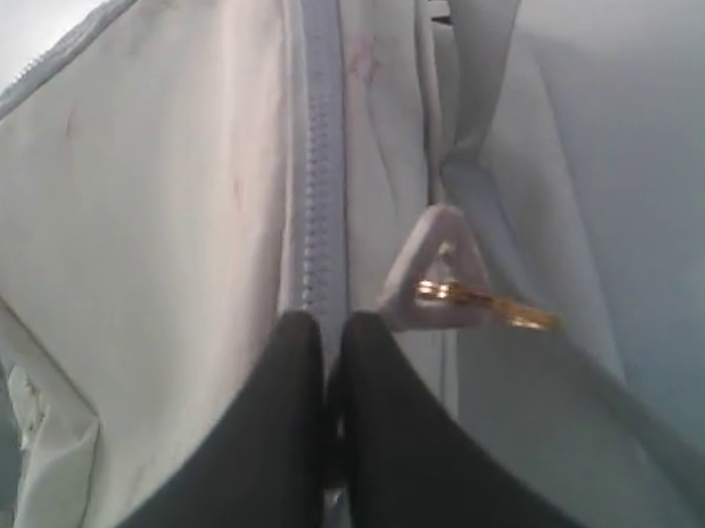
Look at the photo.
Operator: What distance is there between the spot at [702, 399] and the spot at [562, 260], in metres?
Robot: 0.060 m.
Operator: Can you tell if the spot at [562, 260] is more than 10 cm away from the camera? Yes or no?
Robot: Yes.
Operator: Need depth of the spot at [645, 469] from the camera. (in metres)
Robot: 0.238 m.
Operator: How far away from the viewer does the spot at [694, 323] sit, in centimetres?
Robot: 24.4 cm.
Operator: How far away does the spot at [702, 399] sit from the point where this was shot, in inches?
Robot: 9.3 in.
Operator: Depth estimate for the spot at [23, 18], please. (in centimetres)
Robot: 74.3 cm.
